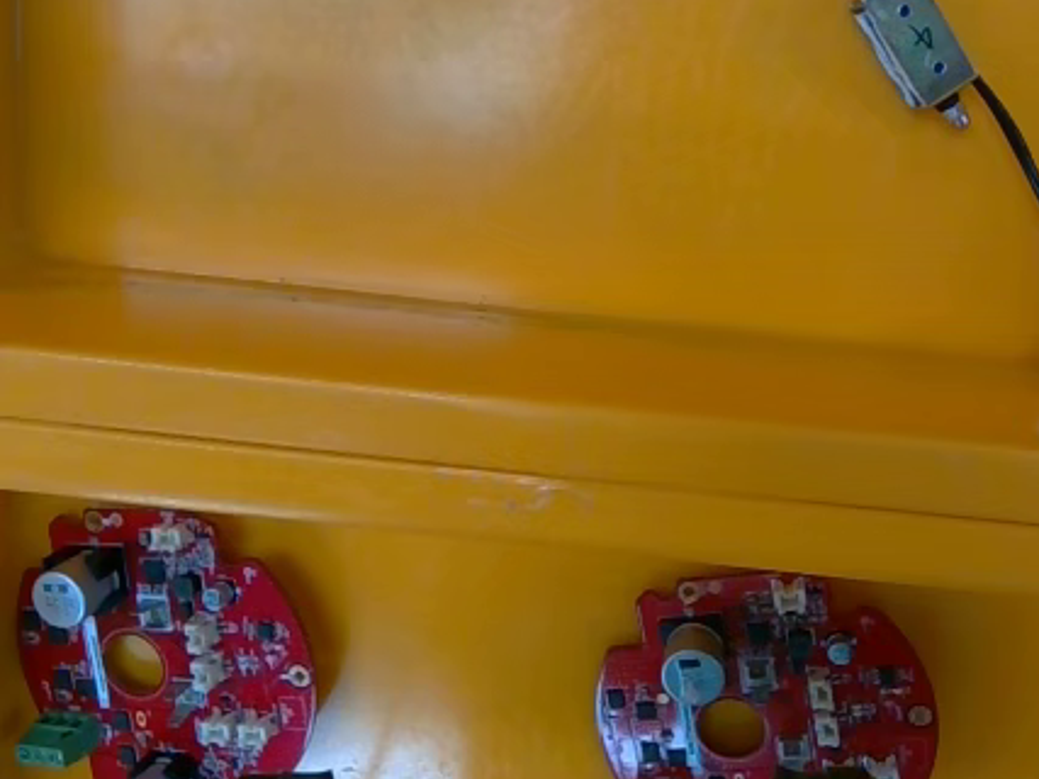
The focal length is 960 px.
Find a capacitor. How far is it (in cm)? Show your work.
Pixel: (66, 592)
Edges: (63, 554), (94, 615)
Size in the image = √((94 − 63)² + (615 − 554)²) = 68 px
Real size ≈ 1.8 cm
Distance = focal length × real size / size in the image = 960 × 1.8 / 68 = 25.4 cm
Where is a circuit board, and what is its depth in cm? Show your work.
Pixel: (813, 682)
Edges: (606, 754), (918, 661)
Size in the image = √((918 − 606)² + (754 − 661)²) = 326 px
Real size ≈ 9.0 cm
Distance = focal length × real size / size in the image = 960 × 9.0 / 326 = 26.5 cm
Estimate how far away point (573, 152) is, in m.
0.237
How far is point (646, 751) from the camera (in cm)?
26.9
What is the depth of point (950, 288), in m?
0.242
